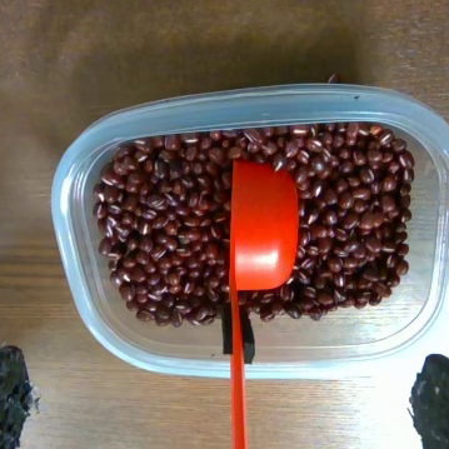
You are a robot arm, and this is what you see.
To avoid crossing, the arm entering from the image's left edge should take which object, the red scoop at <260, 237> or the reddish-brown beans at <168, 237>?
the reddish-brown beans

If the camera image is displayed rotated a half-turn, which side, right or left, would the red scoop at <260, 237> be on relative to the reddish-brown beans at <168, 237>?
left

